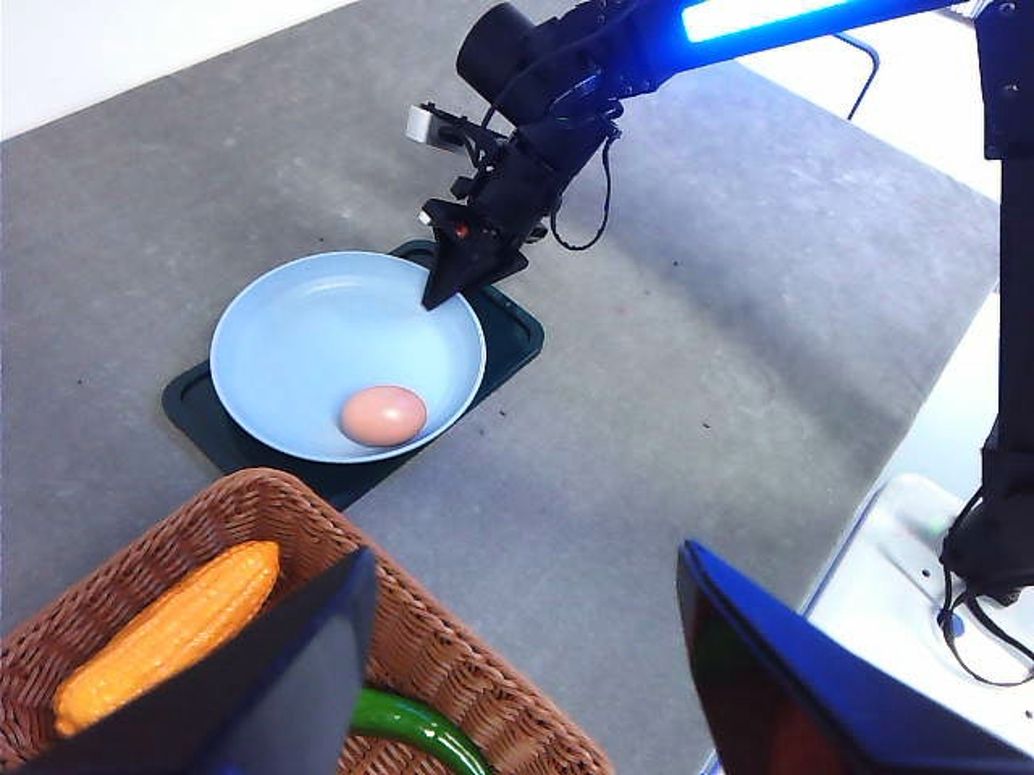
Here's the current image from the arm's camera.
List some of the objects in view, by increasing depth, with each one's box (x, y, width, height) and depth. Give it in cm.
1. green chili pepper: [351, 688, 140, 87], 40.3 cm
2. yellow corn cob: [53, 541, 227, 195], 41.5 cm
3. brown wicker basket: [0, 468, 612, 307], 42.7 cm
4. pink egg: [341, 386, 86, 61], 51.7 cm
5. light blue plate: [210, 252, 276, 211], 59.8 cm
6. black tray: [162, 241, 382, 268], 63.2 cm

